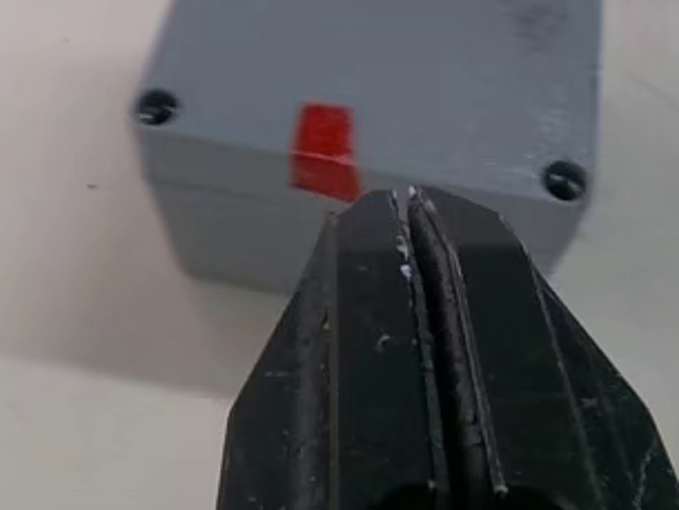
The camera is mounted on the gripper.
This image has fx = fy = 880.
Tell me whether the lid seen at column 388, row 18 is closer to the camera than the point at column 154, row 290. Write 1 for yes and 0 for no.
1
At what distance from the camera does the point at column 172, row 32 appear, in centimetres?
About 15.0 centimetres from the camera.
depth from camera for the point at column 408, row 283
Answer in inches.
The point at column 408, row 283 sits about 2.9 inches away.
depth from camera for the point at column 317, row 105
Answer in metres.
Depth: 0.143 metres.
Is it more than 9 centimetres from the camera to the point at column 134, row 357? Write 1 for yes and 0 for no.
1
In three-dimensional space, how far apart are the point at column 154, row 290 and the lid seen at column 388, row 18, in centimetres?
Best guess: 7.8 centimetres.
